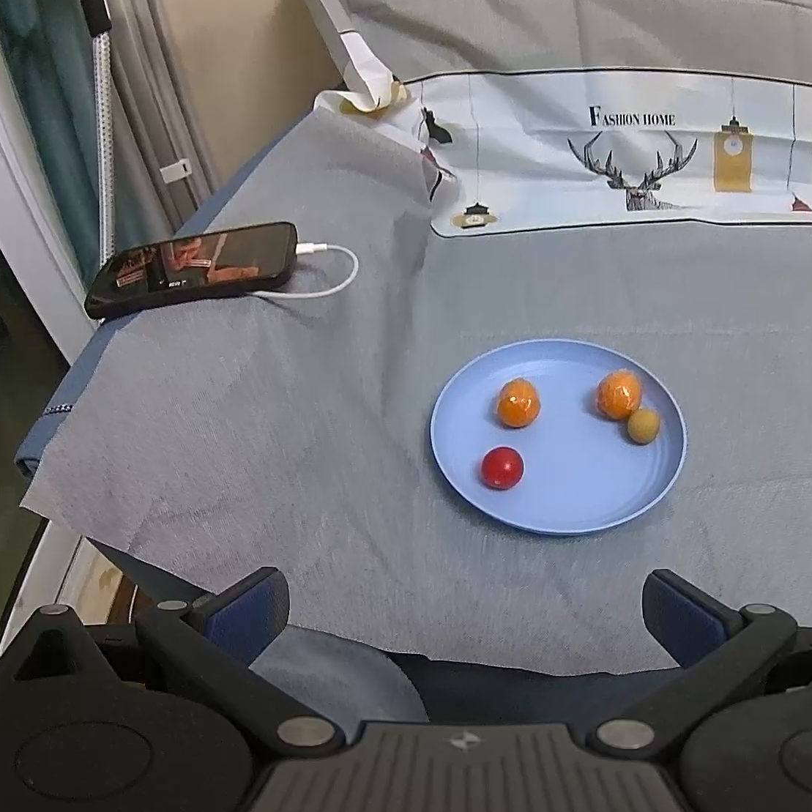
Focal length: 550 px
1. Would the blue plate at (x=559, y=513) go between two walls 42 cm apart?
Yes.
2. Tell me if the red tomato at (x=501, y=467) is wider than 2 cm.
Yes.
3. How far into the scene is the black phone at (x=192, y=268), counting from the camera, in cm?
About 34.5 cm.
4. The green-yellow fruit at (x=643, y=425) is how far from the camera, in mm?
About 419 mm.
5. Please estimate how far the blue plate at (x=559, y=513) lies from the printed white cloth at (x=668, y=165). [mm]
About 590 mm.
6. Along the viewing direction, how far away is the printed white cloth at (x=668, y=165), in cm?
About 68.9 cm.
